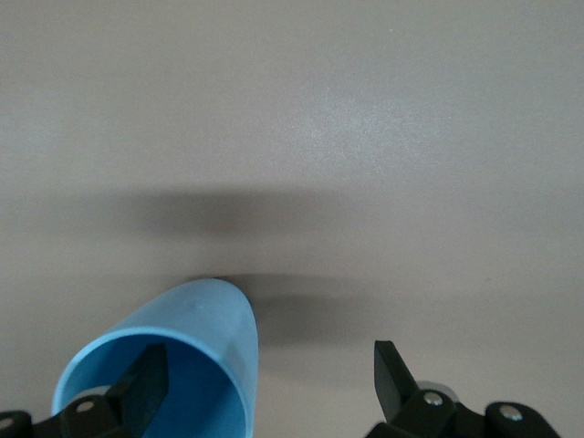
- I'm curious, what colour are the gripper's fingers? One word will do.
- Black
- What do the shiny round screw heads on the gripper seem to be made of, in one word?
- Metal
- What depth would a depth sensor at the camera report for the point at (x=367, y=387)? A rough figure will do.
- Approximately 24 cm.
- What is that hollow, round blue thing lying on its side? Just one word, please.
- Cup
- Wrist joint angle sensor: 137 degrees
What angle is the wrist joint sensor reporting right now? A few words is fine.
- 137 degrees
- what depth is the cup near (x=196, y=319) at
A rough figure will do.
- Estimated at 15 cm.
